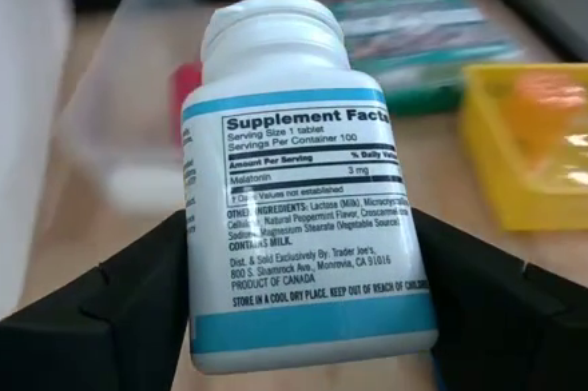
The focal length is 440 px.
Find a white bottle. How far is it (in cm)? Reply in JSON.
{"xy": [309, 284], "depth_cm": 8.0}
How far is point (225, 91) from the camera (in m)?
0.095
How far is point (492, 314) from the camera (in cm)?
6.9
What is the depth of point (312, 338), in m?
0.078
